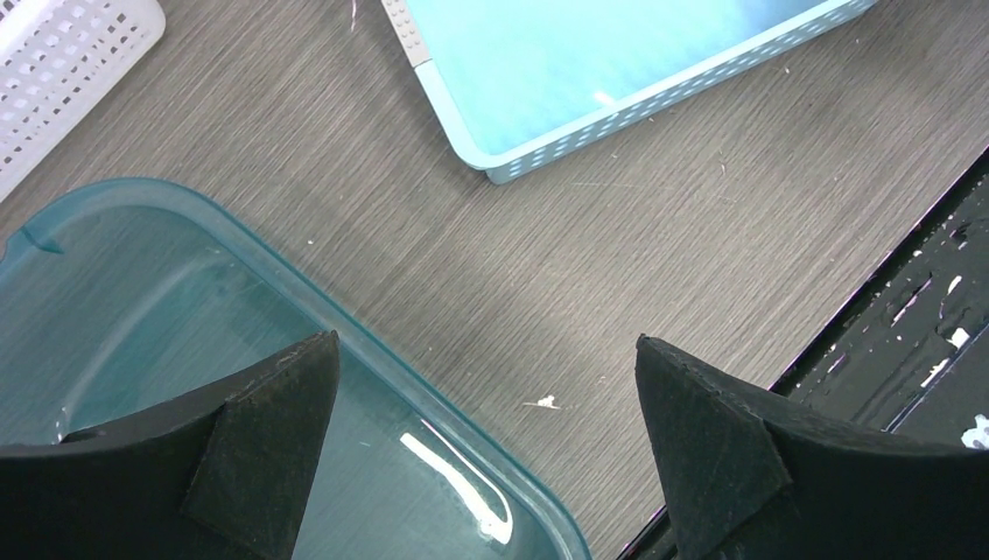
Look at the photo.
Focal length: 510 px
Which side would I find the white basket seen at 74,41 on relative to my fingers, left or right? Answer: Left
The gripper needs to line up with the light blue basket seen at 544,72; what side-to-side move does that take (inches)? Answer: 1.4 in to the right
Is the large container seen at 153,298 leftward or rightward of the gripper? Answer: Left
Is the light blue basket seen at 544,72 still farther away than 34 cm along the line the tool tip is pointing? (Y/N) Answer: N
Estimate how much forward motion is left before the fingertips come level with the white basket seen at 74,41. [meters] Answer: 0.203 m
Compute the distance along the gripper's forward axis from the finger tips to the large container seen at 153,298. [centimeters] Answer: 12.7 cm
